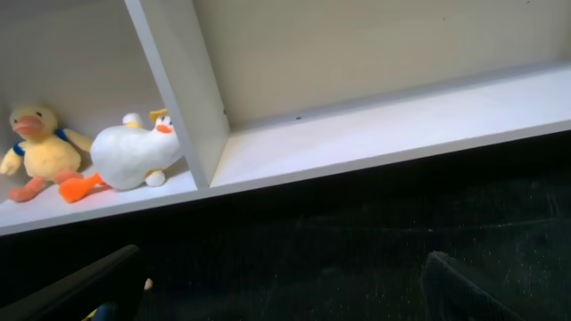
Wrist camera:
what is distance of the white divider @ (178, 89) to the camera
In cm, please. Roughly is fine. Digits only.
29
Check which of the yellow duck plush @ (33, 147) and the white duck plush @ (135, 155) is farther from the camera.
yellow duck plush
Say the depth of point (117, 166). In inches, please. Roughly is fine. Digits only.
13
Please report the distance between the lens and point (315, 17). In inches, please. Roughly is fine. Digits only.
17
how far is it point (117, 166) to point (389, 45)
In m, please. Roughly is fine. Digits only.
0.41
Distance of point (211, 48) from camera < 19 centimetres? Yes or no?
No.
